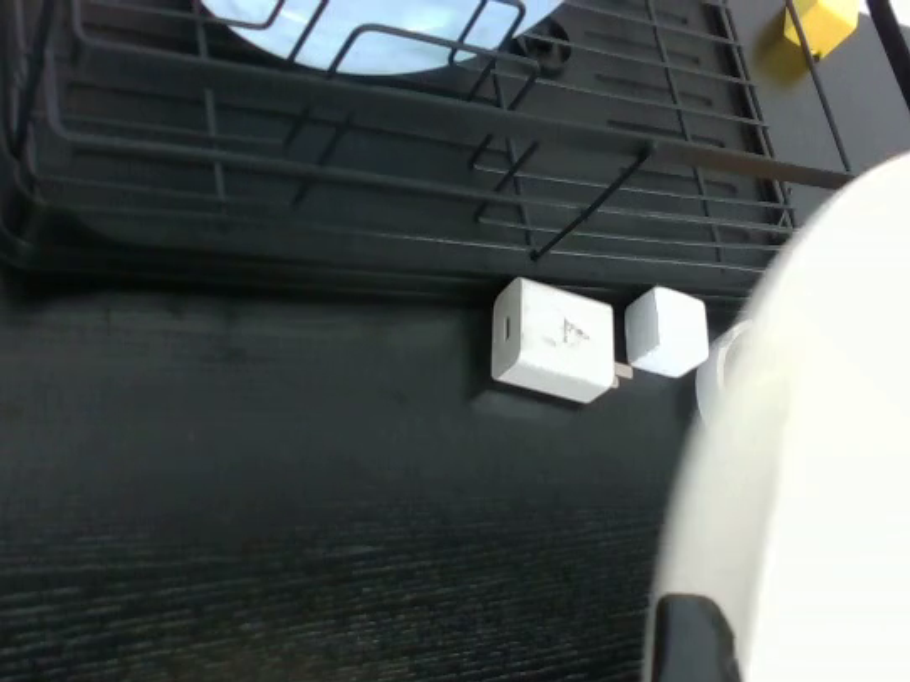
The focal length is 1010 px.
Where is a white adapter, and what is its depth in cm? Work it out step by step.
Position in the image: (554, 336)
Edges: (494, 325), (614, 357)
Apparent span = sqrt((614 - 494)^2 + (357 - 325)^2) = 124 px
True span: about 6.2 cm
Depth = focal length * true span / apparent span = 1010 * 6.2 / 124 = 50.5 cm
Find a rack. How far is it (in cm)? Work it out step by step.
Position in the image: (397, 168)
Edges: (426, 36), (426, 291)
Apparent span = 291 - 36 = 255 px
True span: about 13.1 cm
Depth = focal length * true span / apparent span = 1010 * 13.1 / 255 = 51.9 cm
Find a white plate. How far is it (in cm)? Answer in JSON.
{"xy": [378, 54], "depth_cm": 50.8}
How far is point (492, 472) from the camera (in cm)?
48.2
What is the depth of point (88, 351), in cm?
40.9
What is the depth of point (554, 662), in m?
0.455
